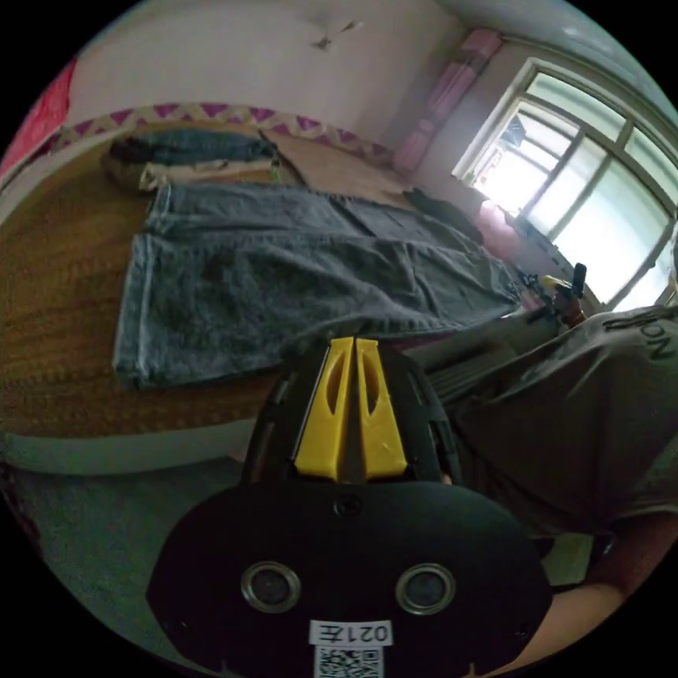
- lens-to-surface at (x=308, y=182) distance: 23.6 inches.
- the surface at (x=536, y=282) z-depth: 43.3 inches.
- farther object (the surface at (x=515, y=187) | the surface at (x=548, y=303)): The surface at (x=515, y=187).
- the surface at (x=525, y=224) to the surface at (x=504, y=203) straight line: 13.3 inches.
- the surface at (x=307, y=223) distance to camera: 15.7 inches.
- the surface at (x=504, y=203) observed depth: 55.5 inches.
